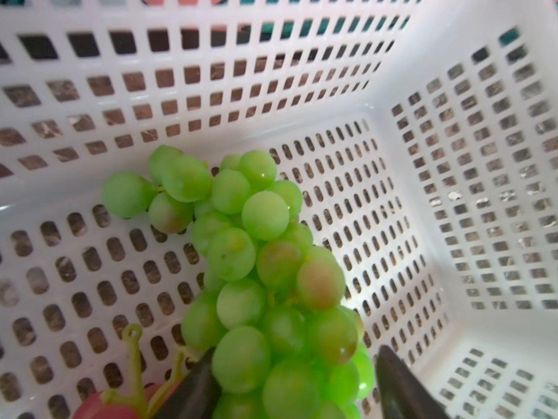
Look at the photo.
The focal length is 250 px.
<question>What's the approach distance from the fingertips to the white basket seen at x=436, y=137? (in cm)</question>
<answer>12.3 cm ahead.</answer>
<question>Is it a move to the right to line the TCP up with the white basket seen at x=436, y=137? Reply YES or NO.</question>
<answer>YES.</answer>
